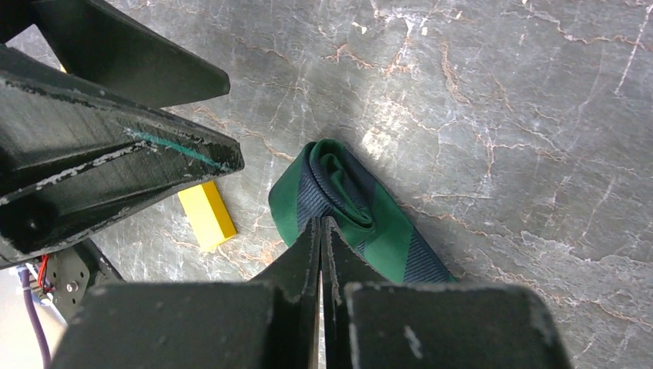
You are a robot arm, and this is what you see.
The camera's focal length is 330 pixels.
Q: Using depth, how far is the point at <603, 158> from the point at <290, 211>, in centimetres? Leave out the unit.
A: 13.3
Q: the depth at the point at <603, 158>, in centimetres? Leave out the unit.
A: 13.4
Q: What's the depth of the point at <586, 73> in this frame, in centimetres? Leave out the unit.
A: 13.3
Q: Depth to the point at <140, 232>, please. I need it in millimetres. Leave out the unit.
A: 288
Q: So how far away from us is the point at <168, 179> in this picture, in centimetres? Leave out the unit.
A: 12.8
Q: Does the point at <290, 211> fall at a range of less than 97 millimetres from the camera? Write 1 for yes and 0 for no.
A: 0
